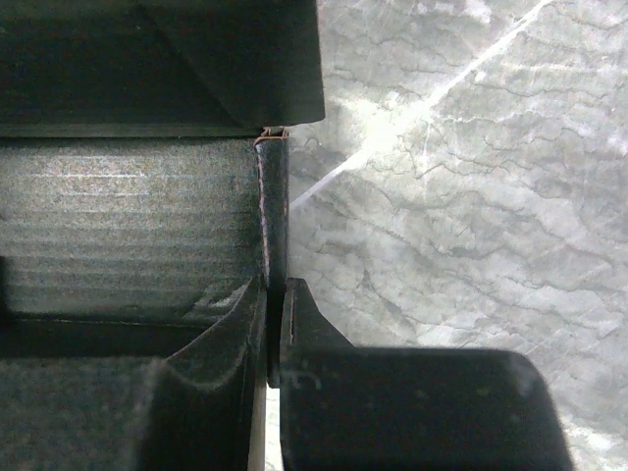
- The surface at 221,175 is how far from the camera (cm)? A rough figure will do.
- 14 centimeters
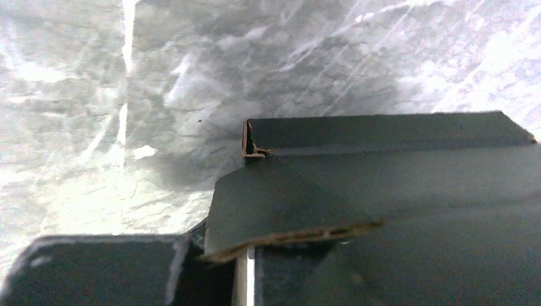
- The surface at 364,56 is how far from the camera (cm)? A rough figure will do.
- 13 centimeters
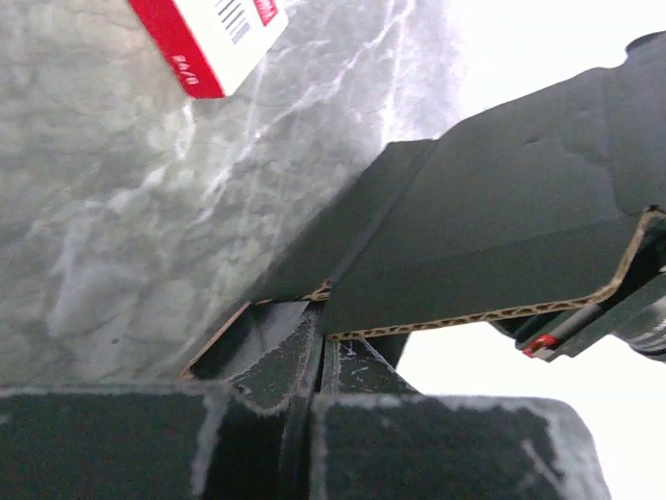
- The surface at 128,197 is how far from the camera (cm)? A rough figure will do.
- 11 centimeters
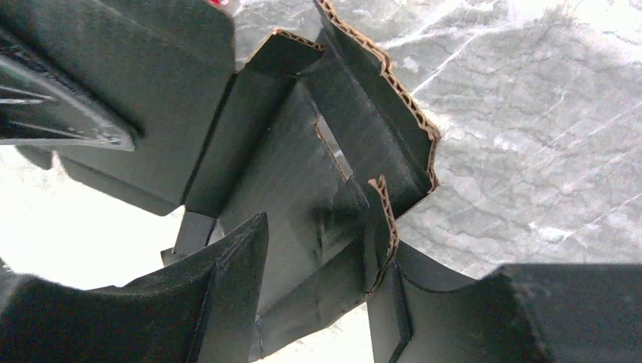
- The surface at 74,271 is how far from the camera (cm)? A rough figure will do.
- 32 centimeters
